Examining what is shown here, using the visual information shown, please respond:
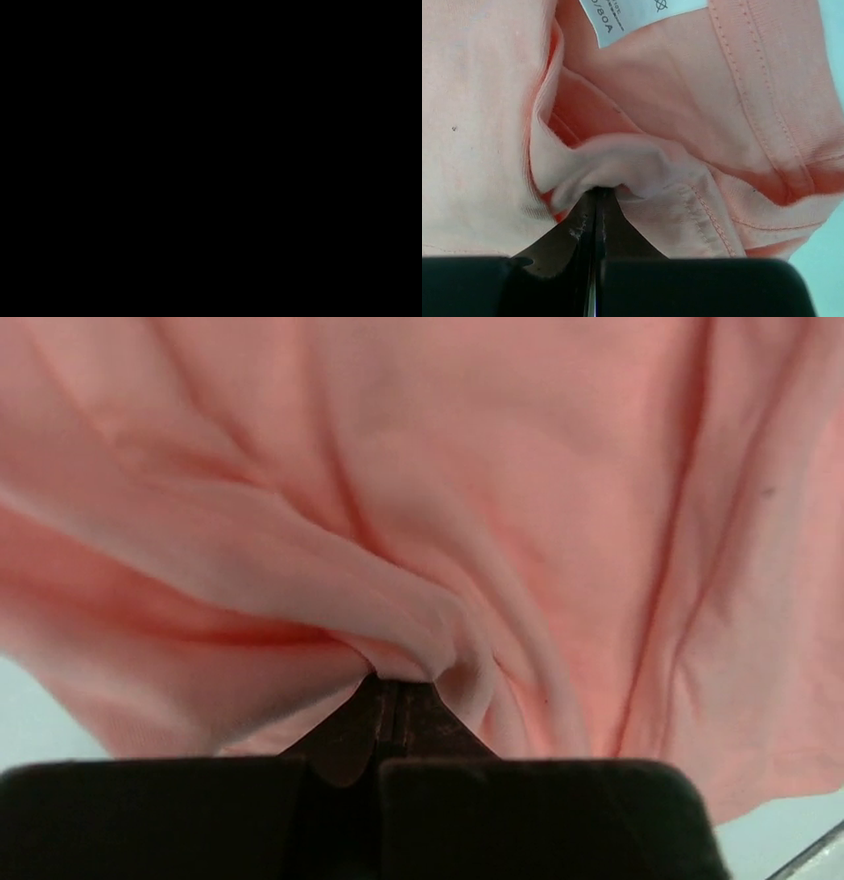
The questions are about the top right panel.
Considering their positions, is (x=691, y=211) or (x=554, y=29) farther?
(x=691, y=211)

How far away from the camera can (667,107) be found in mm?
127

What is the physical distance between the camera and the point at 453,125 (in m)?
0.13

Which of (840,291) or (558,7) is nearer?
(558,7)

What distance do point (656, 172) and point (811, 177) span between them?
0.06m

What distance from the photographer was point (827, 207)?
13.6 centimetres

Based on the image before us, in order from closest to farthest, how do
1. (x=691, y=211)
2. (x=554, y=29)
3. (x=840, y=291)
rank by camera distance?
(x=554, y=29), (x=691, y=211), (x=840, y=291)

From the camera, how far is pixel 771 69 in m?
0.12

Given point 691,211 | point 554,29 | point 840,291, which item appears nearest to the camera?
point 554,29

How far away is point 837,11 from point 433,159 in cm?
15.9

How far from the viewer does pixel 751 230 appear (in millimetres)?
143

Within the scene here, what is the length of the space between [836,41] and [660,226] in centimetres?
9.0

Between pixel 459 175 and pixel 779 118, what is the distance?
12.8 cm

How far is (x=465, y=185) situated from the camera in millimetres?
143

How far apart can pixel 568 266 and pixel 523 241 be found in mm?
94

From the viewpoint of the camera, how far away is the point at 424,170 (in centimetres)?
14.6

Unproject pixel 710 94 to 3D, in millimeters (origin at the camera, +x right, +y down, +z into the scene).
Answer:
(27, -23, 124)

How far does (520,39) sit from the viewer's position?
11.5 centimetres

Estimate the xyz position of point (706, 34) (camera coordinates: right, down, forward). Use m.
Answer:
(0.024, -0.041, 0.115)

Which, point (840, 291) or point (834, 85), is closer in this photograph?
point (834, 85)

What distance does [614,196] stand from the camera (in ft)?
0.43

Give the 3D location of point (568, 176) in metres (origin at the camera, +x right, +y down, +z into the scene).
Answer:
(-0.023, 0.006, 0.124)

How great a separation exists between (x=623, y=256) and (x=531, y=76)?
7.2cm
